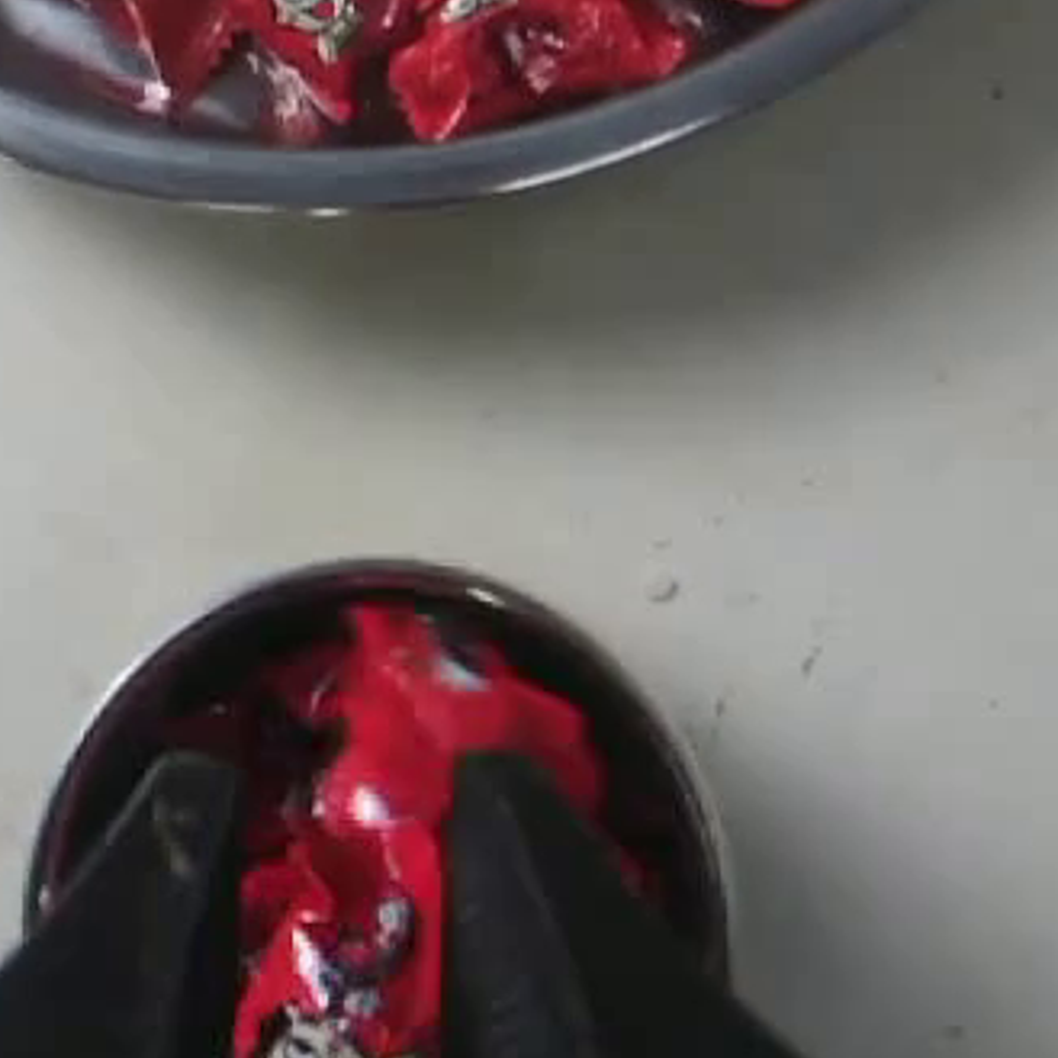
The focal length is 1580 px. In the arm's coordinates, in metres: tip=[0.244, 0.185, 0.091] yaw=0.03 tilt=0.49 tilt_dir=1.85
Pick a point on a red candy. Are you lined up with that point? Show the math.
Red candy: pixel (567, 20)
Spot straight below the gripper: (389, 815)
Gap right in the picture ≈ 0.018 m
Gap up in the picture ≈ 0.101 m
Picture right, in the arm's axes = (cos(yaw), sin(yaw)) = (cos(0.03), sin(0.03)) = (1.000, 0.030)
Picture up, in the arm's axes = (-sin(yaw), cos(yaw)) = (-0.030, 1.000)
Move = gap right · picture right + gap up · picture up = 0.018 · (1.000, 0.030) + 0.101 · (-0.030, 1.000) = (0.015, 0.102) m
Target = tip + move = (0.244, 0.185) + (0.015, 0.102) = (0.259, 0.287) m
Distance to move = √(0.015² + 0.102²) = 0.103 m
Lined up (within 0.02 m)? 0.103 ≥ 0.02, so no
